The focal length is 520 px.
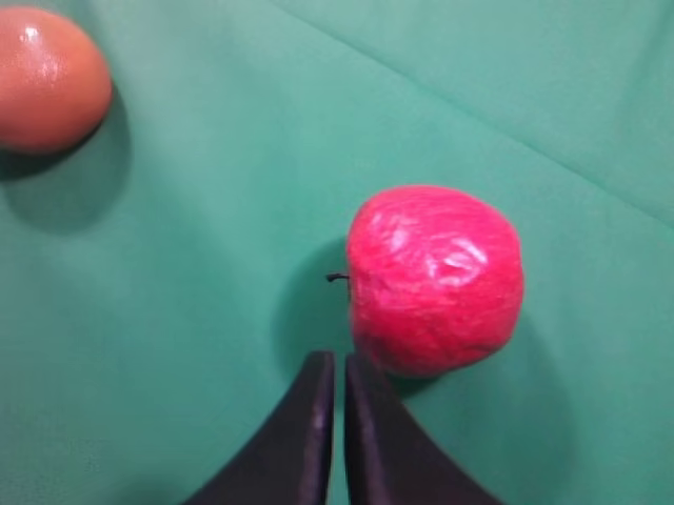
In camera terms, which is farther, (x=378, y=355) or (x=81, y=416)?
(x=81, y=416)

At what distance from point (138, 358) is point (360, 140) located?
16.0 cm

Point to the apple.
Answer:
[434, 278]

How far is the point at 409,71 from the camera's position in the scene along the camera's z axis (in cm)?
28.7

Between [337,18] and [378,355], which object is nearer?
[378,355]

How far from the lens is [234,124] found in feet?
0.948

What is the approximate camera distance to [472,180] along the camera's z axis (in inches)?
10.60

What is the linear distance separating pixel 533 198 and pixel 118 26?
0.256 metres

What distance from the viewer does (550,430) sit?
0.779ft

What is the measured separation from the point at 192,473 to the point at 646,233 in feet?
0.802

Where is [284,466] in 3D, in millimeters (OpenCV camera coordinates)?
(-7, 31, 73)

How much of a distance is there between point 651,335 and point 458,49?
0.573 feet

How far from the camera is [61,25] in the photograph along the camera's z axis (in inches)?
10.24

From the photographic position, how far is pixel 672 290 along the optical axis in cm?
24.8

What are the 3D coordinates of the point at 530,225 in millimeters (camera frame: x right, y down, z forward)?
(97, -9, 261)

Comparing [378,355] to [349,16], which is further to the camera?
[349,16]

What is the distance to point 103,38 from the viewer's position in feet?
1.016

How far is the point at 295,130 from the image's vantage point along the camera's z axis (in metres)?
0.285
